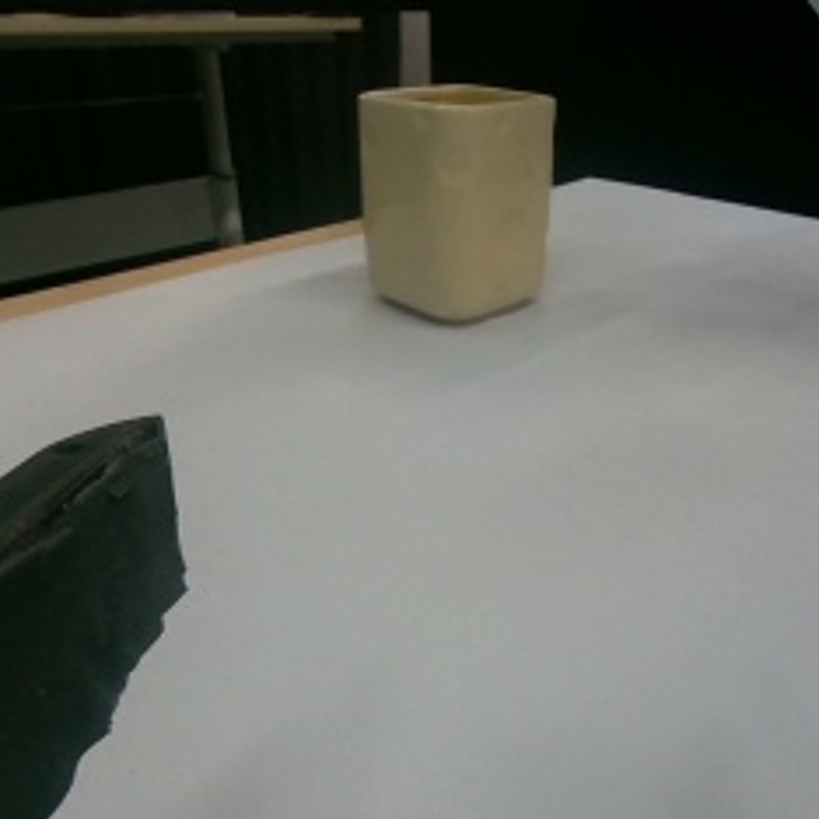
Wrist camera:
| the cream square cup seen at (456, 138) span across | 9.7 cm |
| the cream square cup seen at (456, 138) depth (from camera) | 35.9 cm |
